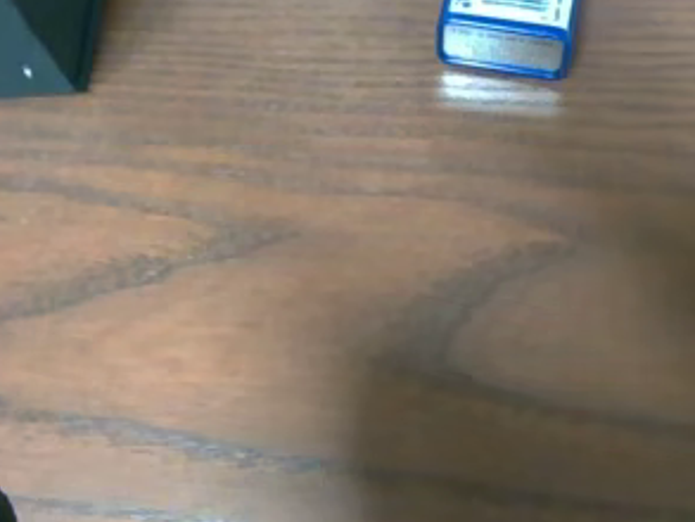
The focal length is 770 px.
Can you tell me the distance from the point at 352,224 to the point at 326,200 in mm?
11

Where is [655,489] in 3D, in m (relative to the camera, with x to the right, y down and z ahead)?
(0.078, 0.057, 0.188)

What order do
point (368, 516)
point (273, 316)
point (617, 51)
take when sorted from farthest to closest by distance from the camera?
point (617, 51) → point (273, 316) → point (368, 516)

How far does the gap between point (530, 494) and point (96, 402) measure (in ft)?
0.385

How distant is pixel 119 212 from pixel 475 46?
11.7 cm

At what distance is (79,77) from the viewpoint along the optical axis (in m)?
0.248

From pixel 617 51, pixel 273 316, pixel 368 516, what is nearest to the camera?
pixel 368 516

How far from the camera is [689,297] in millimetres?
206

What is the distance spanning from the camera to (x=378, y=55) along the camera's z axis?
245mm

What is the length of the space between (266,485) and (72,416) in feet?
0.186

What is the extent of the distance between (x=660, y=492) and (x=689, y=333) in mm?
43

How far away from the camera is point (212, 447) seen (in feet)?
0.669

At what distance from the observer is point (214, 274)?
22.2cm

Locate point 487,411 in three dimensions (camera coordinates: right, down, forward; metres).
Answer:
(0.037, 0.039, 0.200)

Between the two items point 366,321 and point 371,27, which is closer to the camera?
point 366,321

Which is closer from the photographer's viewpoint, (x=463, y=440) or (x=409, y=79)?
(x=463, y=440)

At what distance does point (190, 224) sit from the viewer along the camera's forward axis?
22.9cm

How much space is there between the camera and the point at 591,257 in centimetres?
21.3

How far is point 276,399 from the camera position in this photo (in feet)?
0.678

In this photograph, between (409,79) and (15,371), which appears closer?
(15,371)

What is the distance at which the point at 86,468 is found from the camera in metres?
0.205

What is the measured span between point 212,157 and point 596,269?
11.8cm

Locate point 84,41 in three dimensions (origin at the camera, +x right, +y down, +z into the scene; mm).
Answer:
(-84, -70, 252)
